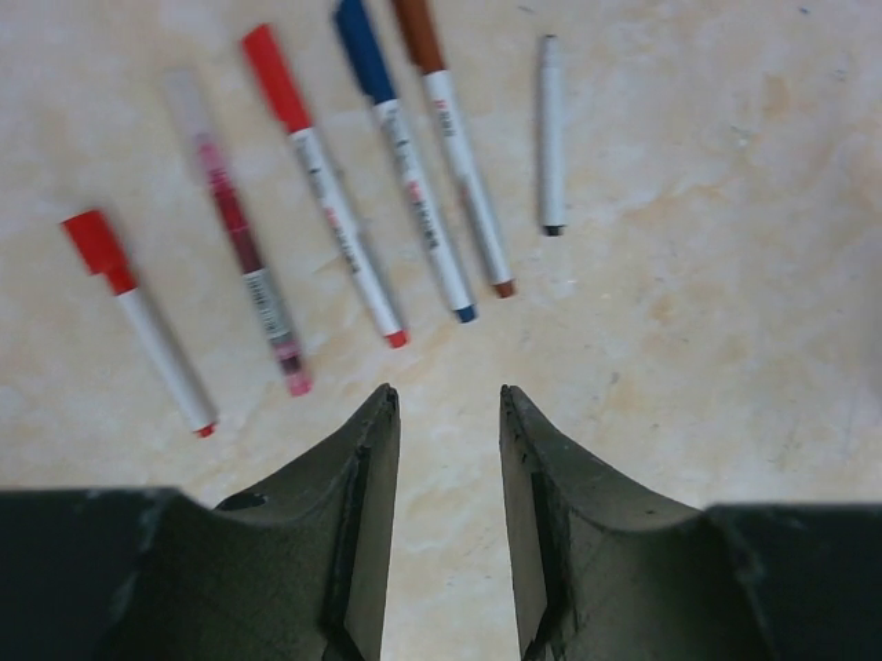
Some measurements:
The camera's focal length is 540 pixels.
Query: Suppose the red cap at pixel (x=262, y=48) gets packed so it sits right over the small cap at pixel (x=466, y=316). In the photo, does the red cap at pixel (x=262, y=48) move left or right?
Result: right
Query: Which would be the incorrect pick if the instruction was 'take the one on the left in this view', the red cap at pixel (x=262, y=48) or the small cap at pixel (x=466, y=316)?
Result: the small cap
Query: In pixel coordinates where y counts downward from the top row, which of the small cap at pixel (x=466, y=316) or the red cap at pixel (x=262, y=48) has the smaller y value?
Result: the red cap
